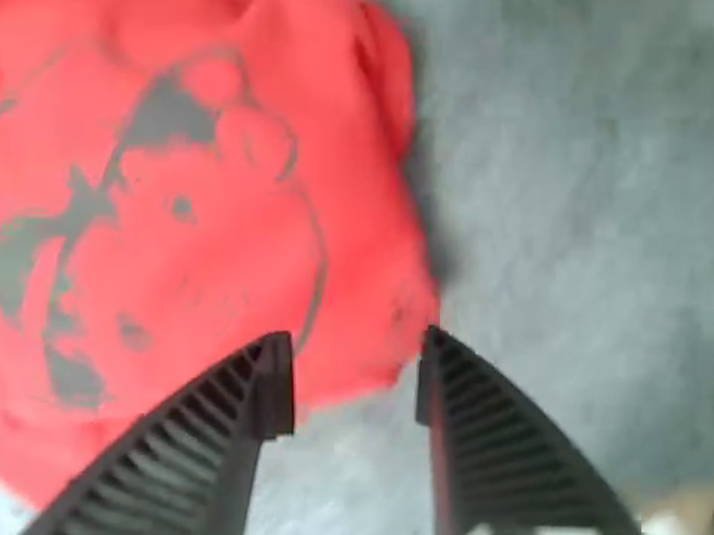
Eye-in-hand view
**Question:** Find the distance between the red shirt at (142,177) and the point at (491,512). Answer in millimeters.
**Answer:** 151 millimeters.

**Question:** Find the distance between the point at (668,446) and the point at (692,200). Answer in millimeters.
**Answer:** 87 millimeters.

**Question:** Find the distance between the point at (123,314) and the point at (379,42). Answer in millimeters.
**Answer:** 116 millimeters.

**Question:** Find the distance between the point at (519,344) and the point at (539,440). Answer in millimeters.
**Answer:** 148 millimeters.

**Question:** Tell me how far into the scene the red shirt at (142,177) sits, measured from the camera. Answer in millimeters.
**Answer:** 199 millimeters.

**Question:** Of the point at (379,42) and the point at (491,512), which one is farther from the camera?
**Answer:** The point at (379,42).

